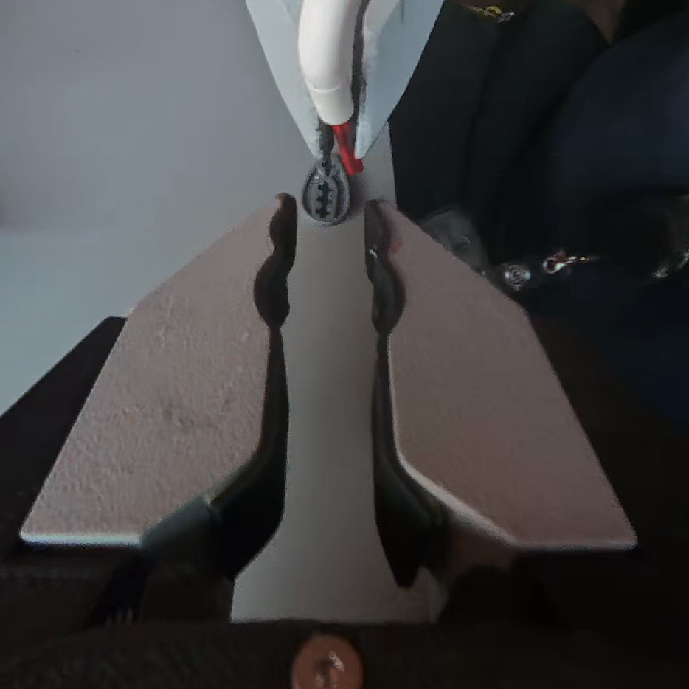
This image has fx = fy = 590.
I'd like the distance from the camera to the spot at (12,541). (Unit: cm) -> 6.7
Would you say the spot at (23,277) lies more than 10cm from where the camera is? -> Yes.
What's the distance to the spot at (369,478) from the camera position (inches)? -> 6.6
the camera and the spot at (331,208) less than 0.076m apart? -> No.
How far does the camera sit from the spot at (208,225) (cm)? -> 17.6
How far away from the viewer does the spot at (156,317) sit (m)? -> 0.095
